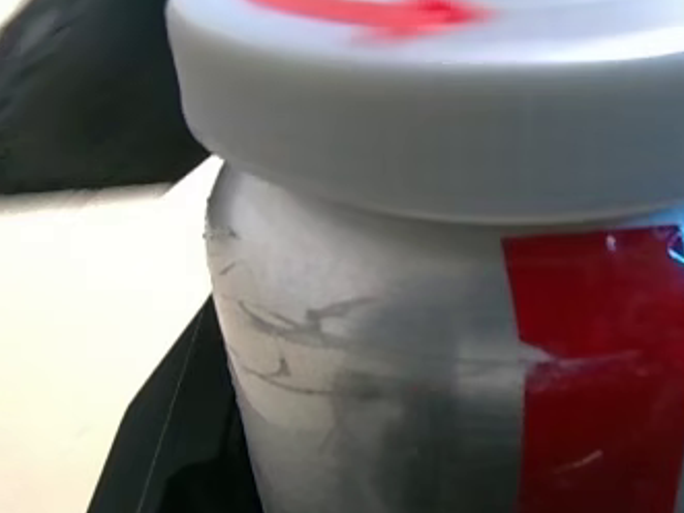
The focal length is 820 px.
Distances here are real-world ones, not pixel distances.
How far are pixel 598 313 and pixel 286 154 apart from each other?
1.09 inches

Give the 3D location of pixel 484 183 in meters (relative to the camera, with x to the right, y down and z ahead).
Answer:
(0.010, -0.005, 0.059)

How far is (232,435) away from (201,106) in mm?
38

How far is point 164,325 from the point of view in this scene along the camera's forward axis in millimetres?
313

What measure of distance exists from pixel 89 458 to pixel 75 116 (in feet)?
0.546

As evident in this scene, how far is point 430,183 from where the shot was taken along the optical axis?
60mm

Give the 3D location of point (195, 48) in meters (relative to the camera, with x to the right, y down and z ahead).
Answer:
(-0.012, -0.017, 0.069)

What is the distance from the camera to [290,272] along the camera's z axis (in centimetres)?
7.2

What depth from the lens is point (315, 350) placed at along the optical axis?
0.072 metres

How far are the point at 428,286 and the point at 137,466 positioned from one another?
4.1cm

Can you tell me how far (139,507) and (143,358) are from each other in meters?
0.221

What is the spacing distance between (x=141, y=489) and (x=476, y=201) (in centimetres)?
4.8

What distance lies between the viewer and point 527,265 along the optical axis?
6.3cm

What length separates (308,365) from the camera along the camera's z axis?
0.241 ft

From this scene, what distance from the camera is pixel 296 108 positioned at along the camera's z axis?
0.063 meters

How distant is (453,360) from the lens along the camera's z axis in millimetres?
66

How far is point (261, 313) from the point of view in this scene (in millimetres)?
75

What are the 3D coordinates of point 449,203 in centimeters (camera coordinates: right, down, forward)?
(0.8, -0.4, 6.0)
